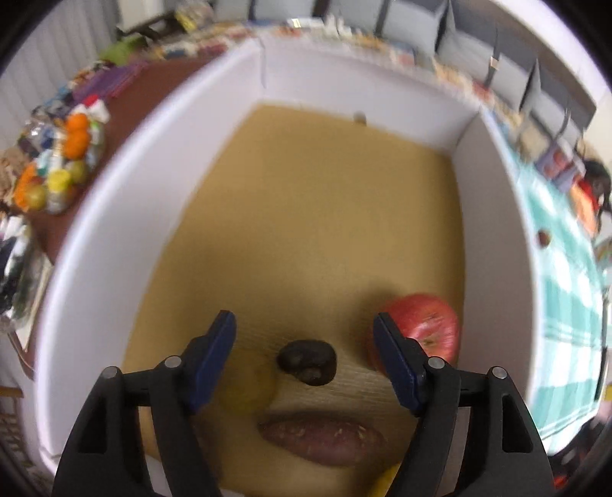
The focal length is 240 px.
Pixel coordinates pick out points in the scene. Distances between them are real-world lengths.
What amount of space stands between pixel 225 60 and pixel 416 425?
0.396 meters

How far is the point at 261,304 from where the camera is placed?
7.09 inches

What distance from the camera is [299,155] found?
0.243 meters

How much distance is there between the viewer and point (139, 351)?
0.498 ft

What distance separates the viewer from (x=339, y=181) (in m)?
0.234

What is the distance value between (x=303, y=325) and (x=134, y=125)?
0.551m

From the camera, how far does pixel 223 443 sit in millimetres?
131

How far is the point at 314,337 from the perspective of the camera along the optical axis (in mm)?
174

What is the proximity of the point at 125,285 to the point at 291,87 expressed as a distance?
0.298 meters

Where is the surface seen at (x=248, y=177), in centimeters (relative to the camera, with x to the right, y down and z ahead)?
(-5.5, -7.5, 22.6)

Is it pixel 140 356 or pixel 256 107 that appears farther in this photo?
pixel 256 107

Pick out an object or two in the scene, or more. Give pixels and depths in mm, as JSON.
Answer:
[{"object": "dark lumpy fruit", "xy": [306, 363], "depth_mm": 142}, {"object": "purple sweet potato", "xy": [325, 440], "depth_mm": 116}, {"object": "yellow-green fruit", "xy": [249, 386], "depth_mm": 128}, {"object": "red apple", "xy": [425, 325], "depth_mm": 127}, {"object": "white box", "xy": [115, 229], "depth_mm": 131}]

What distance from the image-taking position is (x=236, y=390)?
125 mm

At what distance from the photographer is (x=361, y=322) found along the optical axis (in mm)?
181

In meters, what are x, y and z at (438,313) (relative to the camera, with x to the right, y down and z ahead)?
(0.088, 0.039, 0.131)

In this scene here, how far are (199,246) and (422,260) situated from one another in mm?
206

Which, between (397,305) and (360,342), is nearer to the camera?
(397,305)

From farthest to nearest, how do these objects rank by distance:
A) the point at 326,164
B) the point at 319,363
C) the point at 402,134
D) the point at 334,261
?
the point at 402,134, the point at 326,164, the point at 334,261, the point at 319,363
